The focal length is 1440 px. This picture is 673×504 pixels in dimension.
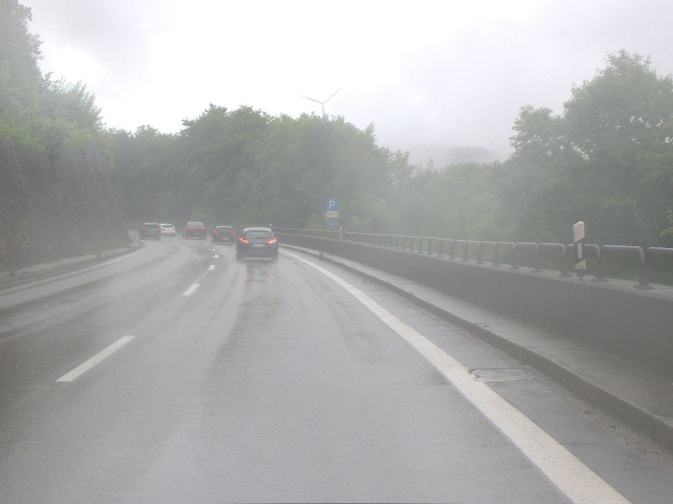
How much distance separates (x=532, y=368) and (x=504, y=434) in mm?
4760

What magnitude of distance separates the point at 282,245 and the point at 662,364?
4823cm

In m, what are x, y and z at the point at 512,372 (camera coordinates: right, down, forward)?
(1.82, 1.24, 14.89)

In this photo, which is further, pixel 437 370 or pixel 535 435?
pixel 437 370

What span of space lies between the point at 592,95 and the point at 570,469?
5690 centimetres

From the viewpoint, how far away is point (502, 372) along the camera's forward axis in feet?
49.2

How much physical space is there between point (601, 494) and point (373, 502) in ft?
4.31

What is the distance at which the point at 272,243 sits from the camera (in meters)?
60.9

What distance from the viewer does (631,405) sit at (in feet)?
36.3

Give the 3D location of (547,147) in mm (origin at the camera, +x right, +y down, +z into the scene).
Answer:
(9146, -4513, 62537)

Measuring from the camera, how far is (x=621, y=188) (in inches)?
2407

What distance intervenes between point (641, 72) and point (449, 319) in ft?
137

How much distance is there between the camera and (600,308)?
1616cm

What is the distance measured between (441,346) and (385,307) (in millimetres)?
9030

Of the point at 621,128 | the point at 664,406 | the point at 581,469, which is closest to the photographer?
the point at 581,469

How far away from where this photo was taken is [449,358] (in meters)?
16.8

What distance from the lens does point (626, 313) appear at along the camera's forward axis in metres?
14.1

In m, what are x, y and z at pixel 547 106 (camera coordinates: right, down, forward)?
(9.38, -6.46, 64.26)

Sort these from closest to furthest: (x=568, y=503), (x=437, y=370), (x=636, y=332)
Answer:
(x=568, y=503)
(x=636, y=332)
(x=437, y=370)

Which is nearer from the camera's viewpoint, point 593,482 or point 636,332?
point 593,482

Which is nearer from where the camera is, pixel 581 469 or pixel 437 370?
pixel 581 469

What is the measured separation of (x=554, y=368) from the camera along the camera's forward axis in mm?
14635

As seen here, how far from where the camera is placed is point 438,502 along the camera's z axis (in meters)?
7.96
